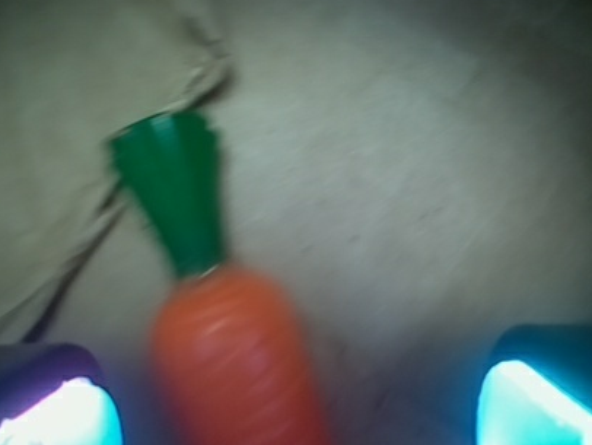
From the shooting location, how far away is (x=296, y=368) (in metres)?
0.092

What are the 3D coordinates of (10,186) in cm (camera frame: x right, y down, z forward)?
(-6.8, -0.9, 11.0)

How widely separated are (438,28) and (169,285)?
0.278 feet

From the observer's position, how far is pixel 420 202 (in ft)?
0.360

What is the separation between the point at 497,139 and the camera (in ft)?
0.359

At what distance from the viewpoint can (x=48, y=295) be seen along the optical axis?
0.107 metres

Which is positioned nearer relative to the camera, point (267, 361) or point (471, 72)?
point (267, 361)

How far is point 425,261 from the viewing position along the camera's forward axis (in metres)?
0.109

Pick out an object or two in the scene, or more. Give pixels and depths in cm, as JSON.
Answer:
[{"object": "carrot", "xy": [251, 410], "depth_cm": 8.7}]

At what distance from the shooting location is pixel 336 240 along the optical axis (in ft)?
0.360

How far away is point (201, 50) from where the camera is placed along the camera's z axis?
110mm

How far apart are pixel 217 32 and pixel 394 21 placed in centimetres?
4.1

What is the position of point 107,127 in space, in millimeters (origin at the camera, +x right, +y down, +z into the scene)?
(-44, -22, 110)

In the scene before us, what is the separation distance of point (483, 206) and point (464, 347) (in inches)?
1.25

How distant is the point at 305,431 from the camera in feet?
0.298

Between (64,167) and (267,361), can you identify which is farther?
(64,167)

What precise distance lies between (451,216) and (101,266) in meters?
0.081
